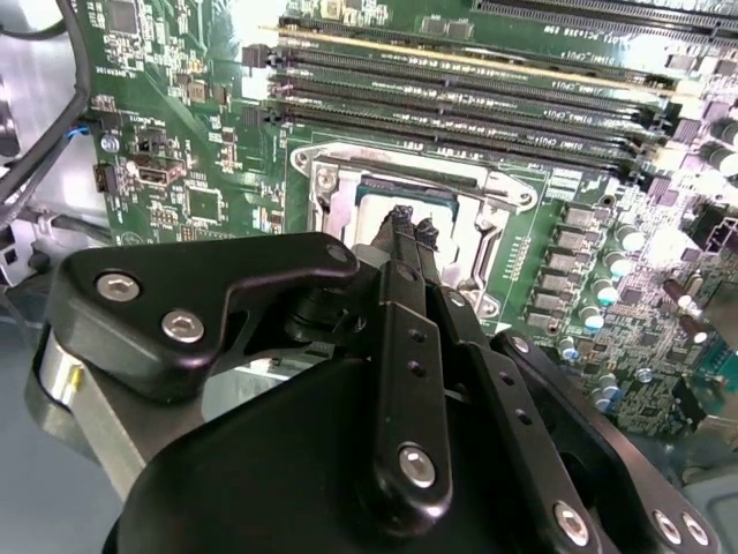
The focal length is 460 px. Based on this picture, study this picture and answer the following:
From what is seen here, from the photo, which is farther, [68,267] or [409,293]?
[409,293]

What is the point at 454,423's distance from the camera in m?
0.086

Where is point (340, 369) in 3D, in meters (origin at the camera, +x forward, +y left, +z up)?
(0.085, 0.005, -0.018)

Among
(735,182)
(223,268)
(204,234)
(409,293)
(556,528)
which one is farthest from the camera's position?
(204,234)

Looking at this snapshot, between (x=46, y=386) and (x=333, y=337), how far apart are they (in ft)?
0.188

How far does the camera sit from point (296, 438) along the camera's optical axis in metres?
0.068

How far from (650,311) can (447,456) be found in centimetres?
18.0

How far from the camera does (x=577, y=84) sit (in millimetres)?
161

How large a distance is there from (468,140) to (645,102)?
61 millimetres

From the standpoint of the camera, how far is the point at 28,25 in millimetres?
189

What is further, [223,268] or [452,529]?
[223,268]

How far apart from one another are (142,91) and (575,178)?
181mm

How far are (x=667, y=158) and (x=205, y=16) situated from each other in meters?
0.174

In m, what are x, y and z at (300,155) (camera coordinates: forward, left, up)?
(0.193, 0.028, 0.050)

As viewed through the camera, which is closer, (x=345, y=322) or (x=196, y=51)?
(x=345, y=322)

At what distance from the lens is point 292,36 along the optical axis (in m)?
0.167

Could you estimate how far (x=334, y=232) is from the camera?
0.661 feet

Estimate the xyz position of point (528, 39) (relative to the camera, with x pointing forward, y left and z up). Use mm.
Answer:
(158, -56, 82)

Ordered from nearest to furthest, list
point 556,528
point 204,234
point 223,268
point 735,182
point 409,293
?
point 556,528 → point 223,268 → point 409,293 → point 735,182 → point 204,234

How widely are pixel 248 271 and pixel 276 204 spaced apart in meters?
0.120

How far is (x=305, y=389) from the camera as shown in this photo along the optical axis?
77mm

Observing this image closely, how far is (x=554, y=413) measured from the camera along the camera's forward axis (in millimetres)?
102

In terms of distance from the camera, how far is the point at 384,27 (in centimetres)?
16.3
